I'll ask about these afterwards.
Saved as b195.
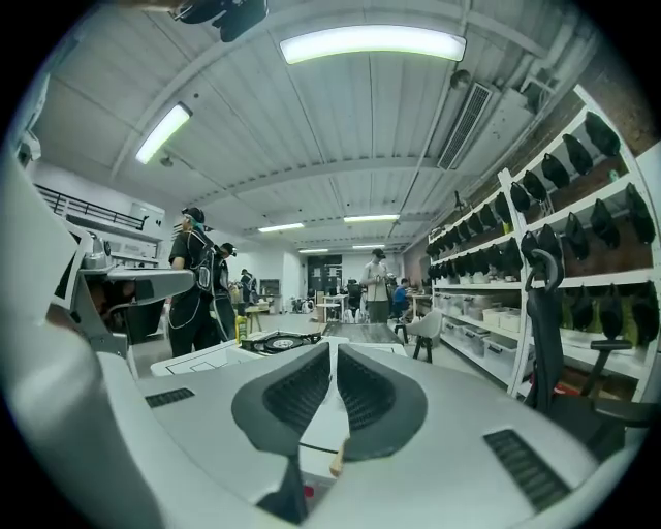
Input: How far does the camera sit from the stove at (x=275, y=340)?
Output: 1.7 ft.
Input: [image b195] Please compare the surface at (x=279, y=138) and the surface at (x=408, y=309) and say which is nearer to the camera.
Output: The surface at (x=279, y=138).
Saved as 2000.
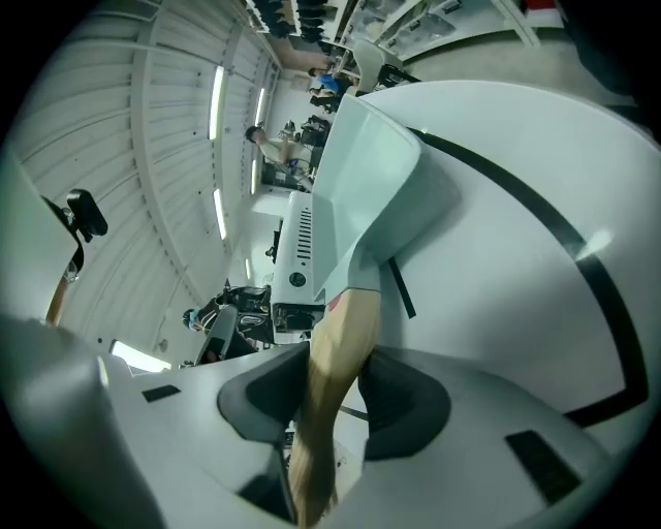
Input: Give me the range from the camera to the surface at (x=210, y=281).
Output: 11.7 ft.
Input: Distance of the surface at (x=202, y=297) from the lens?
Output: 9.6 ft.
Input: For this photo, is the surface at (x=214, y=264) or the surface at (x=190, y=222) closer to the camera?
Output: The surface at (x=190, y=222).
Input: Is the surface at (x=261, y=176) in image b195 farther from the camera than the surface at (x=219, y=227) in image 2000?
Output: No.
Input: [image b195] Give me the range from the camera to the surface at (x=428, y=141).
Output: 4.5 ft.
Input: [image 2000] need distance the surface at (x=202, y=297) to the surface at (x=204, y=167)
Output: 9.4 ft.
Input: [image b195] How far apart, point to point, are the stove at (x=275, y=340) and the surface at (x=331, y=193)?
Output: 10.3 ft.
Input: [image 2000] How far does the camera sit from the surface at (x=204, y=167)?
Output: 7.8 ft.
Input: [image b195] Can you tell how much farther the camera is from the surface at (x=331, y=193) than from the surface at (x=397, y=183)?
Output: 1.4 ft.
